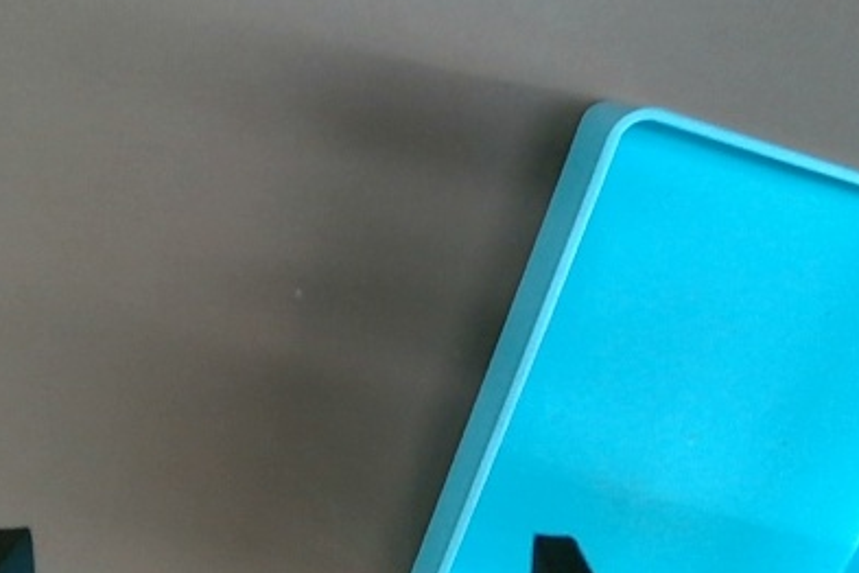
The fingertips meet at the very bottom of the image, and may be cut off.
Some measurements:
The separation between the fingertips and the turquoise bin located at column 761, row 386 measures 34.4 centimeters.
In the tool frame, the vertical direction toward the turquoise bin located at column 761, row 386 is down.
